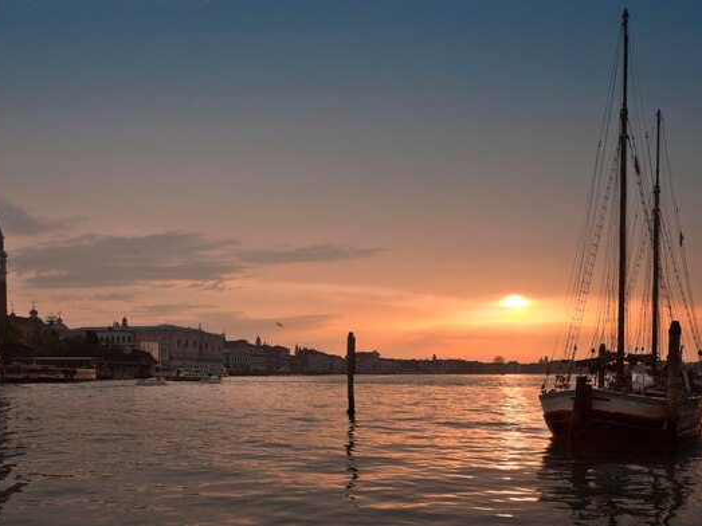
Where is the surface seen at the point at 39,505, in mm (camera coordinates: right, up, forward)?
(-8678, -6753, 22048)

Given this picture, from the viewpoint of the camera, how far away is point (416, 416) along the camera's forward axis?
210 feet

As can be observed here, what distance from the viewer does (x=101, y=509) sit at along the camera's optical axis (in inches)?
845

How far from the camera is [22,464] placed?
30227 mm

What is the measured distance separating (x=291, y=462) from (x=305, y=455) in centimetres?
242

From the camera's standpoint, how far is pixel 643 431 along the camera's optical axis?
36414 millimetres

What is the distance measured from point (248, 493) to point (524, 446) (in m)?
20.2

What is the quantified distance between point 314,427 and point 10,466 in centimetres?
2327

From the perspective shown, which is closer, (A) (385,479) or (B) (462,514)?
(B) (462,514)

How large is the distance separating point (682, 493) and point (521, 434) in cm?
2296

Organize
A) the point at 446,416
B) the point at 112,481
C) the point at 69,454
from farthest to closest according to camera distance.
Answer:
the point at 446,416, the point at 69,454, the point at 112,481

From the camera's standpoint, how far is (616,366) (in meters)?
40.5

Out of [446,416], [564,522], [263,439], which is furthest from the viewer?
[446,416]

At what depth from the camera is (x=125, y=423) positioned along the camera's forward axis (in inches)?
2054

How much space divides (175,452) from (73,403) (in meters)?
47.8

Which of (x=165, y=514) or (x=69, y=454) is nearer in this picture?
(x=165, y=514)

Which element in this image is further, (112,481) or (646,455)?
(646,455)

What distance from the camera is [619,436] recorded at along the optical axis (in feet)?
119

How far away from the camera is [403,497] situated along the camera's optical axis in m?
23.9

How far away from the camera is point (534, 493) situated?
25.3 metres

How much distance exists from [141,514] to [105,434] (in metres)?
24.8

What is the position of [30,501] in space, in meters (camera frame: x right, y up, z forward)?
(-9.17, -6.81, 22.60)

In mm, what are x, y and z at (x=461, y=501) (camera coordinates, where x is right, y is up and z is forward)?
(3237, -7015, 23470)
